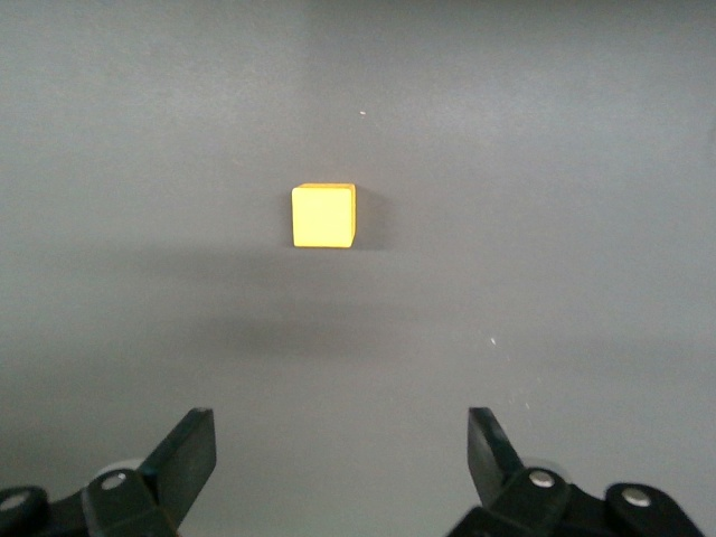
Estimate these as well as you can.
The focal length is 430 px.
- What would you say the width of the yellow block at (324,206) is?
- 0.052 m
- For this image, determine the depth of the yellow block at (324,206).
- 0.364 m
